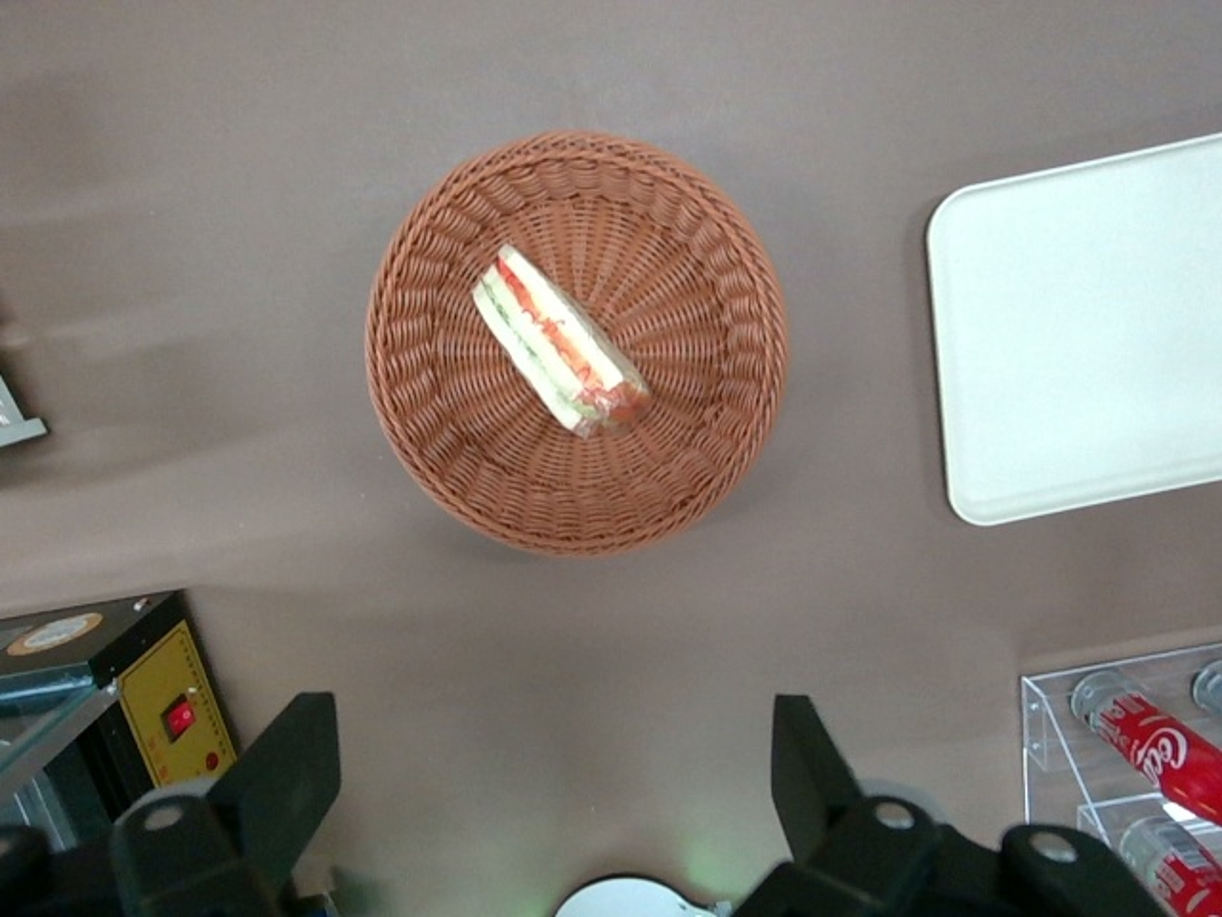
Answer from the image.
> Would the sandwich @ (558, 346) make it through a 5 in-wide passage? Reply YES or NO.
YES.
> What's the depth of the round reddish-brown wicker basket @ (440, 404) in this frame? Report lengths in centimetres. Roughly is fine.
Roughly 56 cm.
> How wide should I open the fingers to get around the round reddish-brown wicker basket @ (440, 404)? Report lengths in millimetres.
Roughly 289 mm.
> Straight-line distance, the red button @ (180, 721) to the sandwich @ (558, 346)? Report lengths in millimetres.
Roughly 433 mm.
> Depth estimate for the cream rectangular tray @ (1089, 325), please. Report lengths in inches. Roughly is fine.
Roughly 22 in.
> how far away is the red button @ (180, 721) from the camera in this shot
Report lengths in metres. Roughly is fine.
Roughly 0.58 m.
